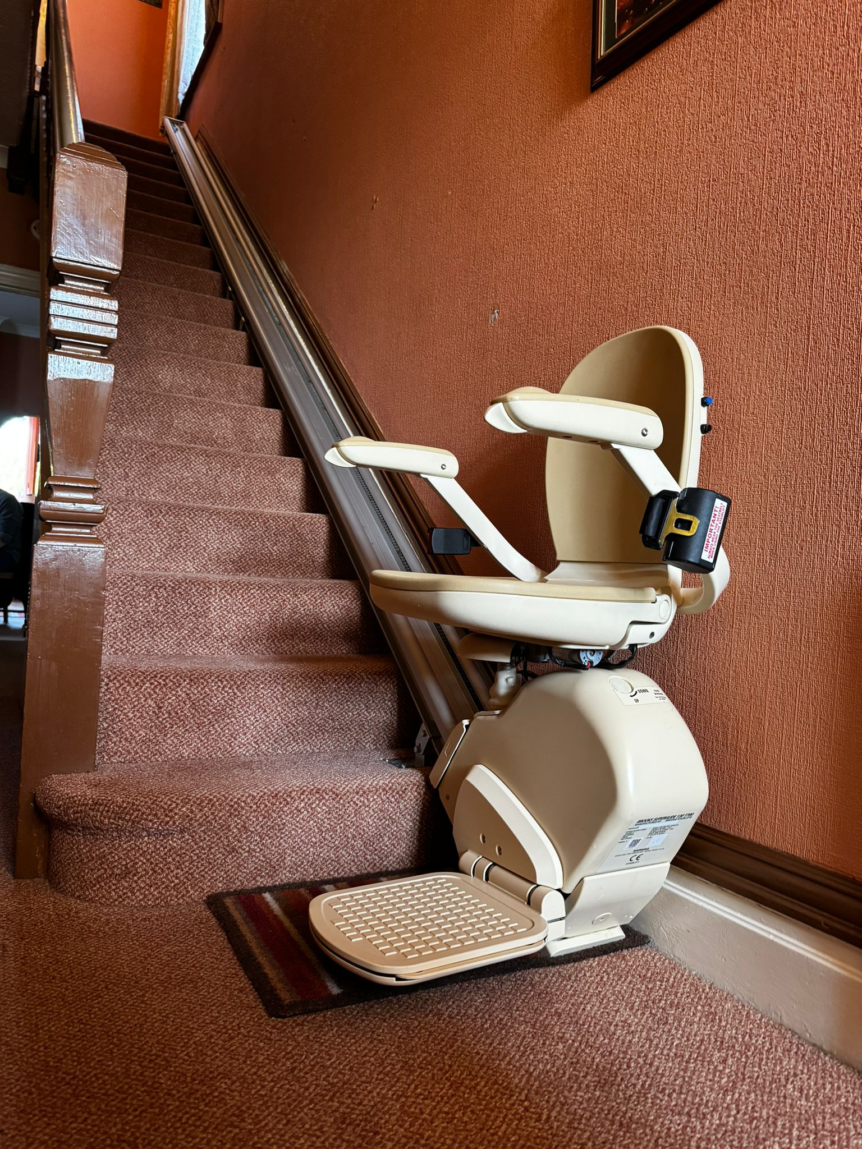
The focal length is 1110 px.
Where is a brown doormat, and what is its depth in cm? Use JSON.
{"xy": [321, 977], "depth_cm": 161.7}
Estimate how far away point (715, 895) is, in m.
1.732
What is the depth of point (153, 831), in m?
1.825
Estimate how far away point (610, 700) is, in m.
1.654
